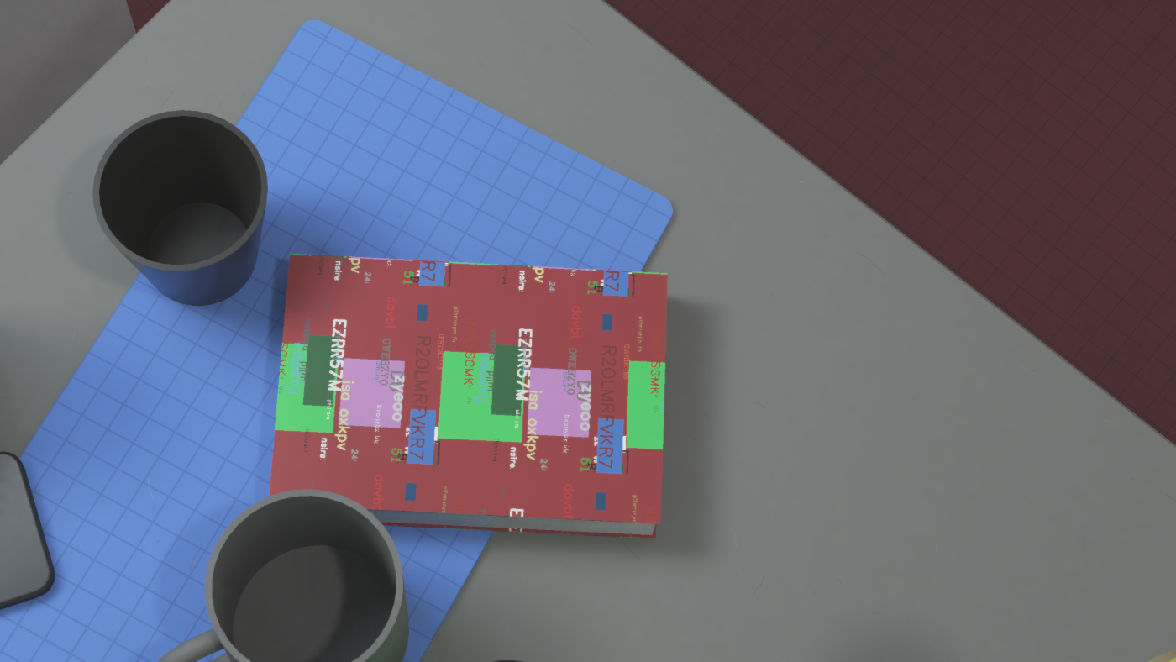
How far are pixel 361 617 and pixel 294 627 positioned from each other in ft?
0.105

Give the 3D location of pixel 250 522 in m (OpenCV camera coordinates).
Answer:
(-0.149, 0.085, 0.999)

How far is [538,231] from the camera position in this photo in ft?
3.747

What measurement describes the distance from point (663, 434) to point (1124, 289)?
1.175 metres

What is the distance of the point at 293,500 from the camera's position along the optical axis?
997 millimetres

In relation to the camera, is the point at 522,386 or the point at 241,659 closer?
the point at 241,659

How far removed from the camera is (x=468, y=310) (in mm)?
1095

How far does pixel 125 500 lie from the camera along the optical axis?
108.6cm

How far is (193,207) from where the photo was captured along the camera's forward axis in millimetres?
1133

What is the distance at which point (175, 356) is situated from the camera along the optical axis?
1.111 m

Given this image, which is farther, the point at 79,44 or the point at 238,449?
the point at 79,44

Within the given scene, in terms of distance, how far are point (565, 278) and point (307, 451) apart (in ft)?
0.497

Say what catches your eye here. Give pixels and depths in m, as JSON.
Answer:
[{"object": "cup", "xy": [184, 203], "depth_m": 1.132}]

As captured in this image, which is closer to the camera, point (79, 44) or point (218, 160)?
point (218, 160)

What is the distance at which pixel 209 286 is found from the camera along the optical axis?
1083 mm

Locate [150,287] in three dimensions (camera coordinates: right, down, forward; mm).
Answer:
(-218, -22, 1122)

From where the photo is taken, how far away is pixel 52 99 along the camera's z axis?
1.888 m

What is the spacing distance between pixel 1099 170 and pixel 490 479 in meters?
1.267
